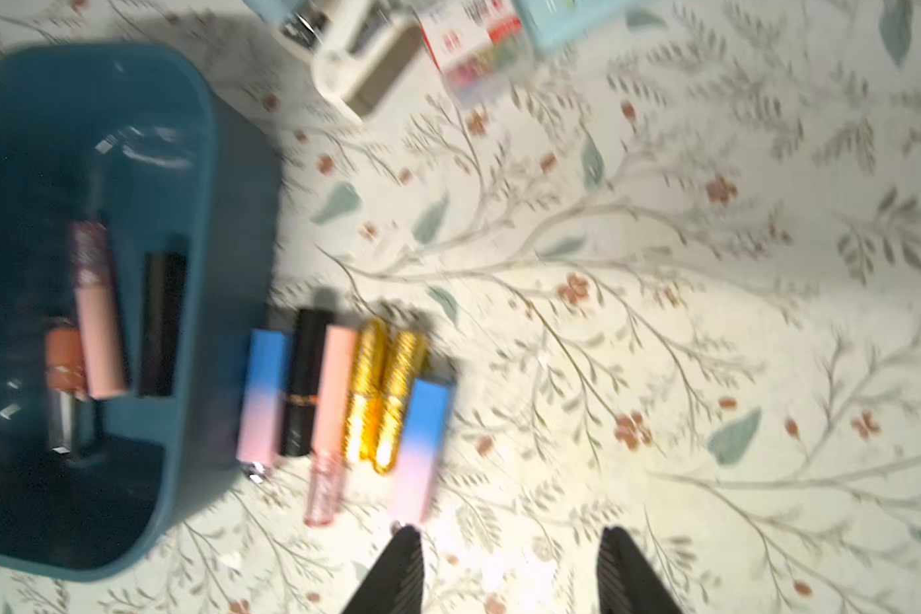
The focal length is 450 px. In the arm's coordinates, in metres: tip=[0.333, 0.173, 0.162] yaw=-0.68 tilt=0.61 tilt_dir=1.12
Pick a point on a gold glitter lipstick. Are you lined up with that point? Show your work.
Gold glitter lipstick: at (409, 351)
Where the gripper would land if lowered vertically: (562, 437)
Offset right in the image ≈ -0.081 m
Offset up in the image ≈ 0.043 m
Image right, in the arm's axes = (cos(yaw), sin(yaw)) = (cos(-0.68), sin(-0.68)) = (0.778, -0.629)
Image up, in the arm's axes = (-sin(yaw), cos(yaw)) = (0.629, 0.778)
Move = offset right × image right + offset up × image up = -0.081 × (0.778, -0.629) + 0.043 × (0.629, 0.778) = (-0.036, 0.084) m
New position = tip + move = (0.333, 0.173) + (-0.036, 0.084) = (0.297, 0.257) m
Length of the move = √((-0.036)² + 0.084²) = 0.091 m
Lined up (within 0.02 m)? 0.091 ≥ 0.02, so no
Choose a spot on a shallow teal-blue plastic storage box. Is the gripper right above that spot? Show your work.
Shallow teal-blue plastic storage box: at (101, 131)
Where the gripper would land if lowered vertically: (562, 437)
Offset right in the image ≈ -0.285 m
Offset up in the image ≈ 0.171 m
Image right, in the arm's axes = (cos(yaw), sin(yaw)) = (cos(-0.68), sin(-0.68)) = (0.778, -0.629)
Image up, in the arm's axes = (-sin(yaw), cos(yaw)) = (0.629, 0.778)
Move = offset right × image right + offset up × image up = -0.285 × (0.778, -0.629) + 0.171 × (0.629, 0.778) = (-0.114, 0.312) m
New position = tip + move = (0.333, 0.173) + (-0.114, 0.312) = (0.219, 0.485) m
Length of the move = √((-0.114)² + 0.312²) = 0.332 m
Lined up (within 0.02 m)? 0.332 ≥ 0.02, so no
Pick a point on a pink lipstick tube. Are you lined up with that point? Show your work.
Pink lipstick tube: at (88, 235)
Where the gripper would land if lowered vertically: (562, 437)
Offset right in the image ≈ -0.295 m
Offset up in the image ≈ 0.110 m
Image right, in the arm's axes = (cos(yaw), sin(yaw)) = (cos(-0.68), sin(-0.68)) = (0.778, -0.629)
Image up, in the arm's axes = (-sin(yaw), cos(yaw)) = (0.629, 0.778)
Move = offset right × image right + offset up × image up = -0.295 × (0.778, -0.629) + 0.110 × (0.629, 0.778) = (-0.160, 0.271) m
New position = tip + move = (0.333, 0.173) + (-0.160, 0.271) = (0.173, 0.444) m
Length of the move = √((-0.160)² + 0.271²) = 0.315 m
Lined up (within 0.02 m)? 0.315 ≥ 0.02, so no
